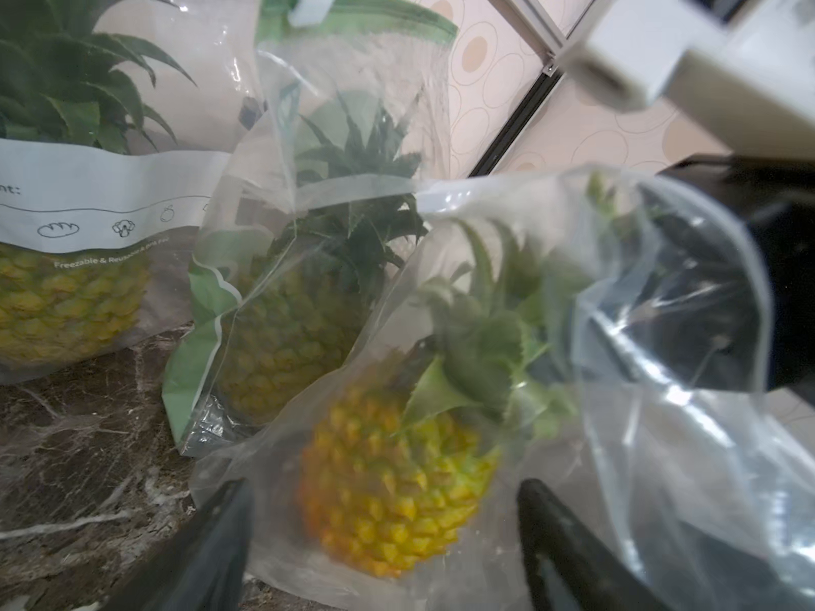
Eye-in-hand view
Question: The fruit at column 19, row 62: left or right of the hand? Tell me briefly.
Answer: It's left for the fruit at column 19, row 62.

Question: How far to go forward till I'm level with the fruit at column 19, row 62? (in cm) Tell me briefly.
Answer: Around 8.7 cm to go.

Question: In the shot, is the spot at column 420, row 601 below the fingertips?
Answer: Yes.

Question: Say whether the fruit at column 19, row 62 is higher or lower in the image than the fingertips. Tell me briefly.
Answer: In the image, the fruit at column 19, row 62 appears higher than the fingertips.

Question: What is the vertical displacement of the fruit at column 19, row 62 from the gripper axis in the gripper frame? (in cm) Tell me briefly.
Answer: Jog 10.6 cm up.

